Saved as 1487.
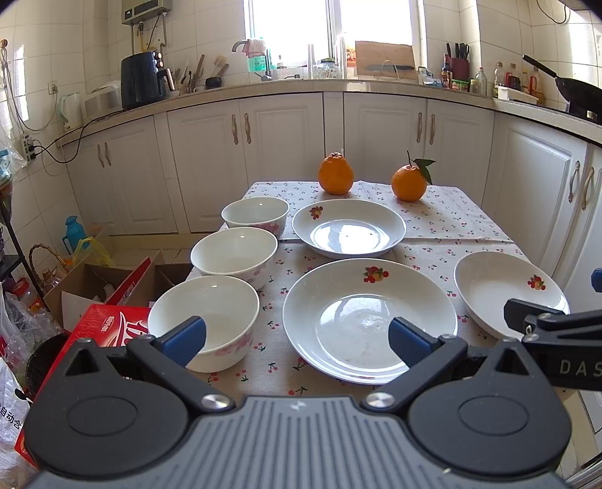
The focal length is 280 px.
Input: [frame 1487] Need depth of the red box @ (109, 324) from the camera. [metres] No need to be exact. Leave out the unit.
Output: 0.5
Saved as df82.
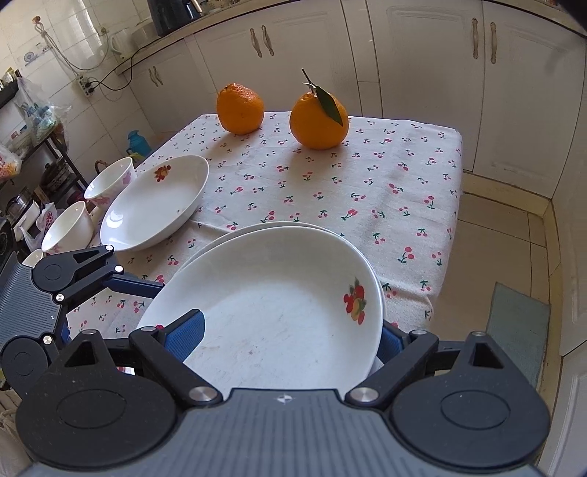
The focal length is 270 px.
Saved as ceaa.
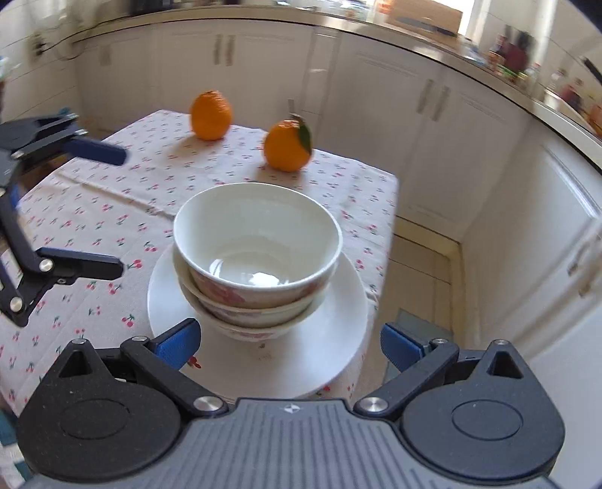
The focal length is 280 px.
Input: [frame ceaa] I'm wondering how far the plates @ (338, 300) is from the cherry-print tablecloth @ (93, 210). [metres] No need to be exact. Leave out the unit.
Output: 0.3
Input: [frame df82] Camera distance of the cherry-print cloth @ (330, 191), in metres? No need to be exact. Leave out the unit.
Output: 0.3
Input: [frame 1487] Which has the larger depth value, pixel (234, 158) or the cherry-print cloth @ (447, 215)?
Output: pixel (234, 158)
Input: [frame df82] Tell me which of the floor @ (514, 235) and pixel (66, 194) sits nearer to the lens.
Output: floor @ (514, 235)
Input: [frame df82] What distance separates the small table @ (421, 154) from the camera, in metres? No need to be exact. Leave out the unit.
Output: 0.3
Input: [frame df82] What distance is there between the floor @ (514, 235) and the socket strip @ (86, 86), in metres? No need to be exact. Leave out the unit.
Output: 2.4
